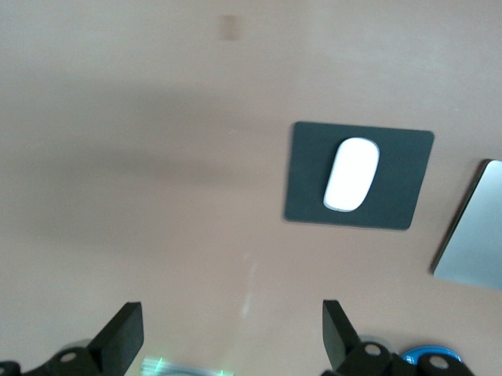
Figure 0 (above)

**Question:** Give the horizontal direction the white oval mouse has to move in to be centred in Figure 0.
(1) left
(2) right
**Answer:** 1

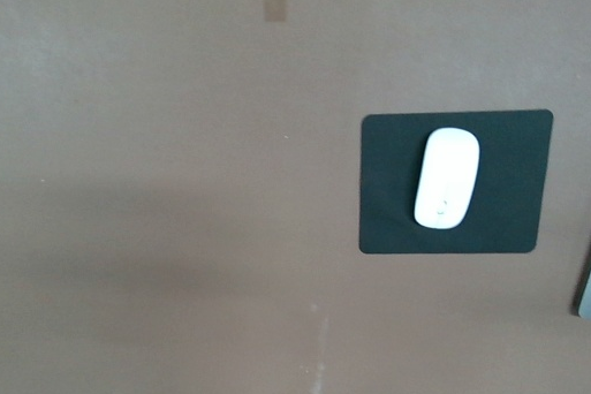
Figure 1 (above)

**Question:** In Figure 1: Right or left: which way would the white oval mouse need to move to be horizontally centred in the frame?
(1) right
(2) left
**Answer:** 2

